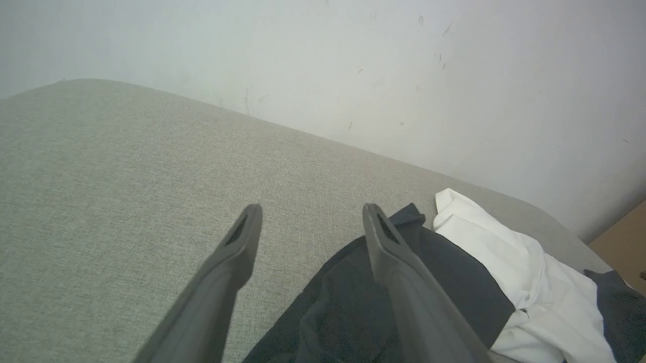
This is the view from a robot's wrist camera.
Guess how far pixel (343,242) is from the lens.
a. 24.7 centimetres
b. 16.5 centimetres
a. 24.7 centimetres
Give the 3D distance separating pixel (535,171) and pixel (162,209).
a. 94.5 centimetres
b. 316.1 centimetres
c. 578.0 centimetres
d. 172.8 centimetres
a. 94.5 centimetres
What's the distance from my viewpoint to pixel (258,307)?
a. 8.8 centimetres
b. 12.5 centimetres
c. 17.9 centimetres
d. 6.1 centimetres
c. 17.9 centimetres
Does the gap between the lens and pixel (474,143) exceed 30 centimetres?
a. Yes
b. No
a. Yes
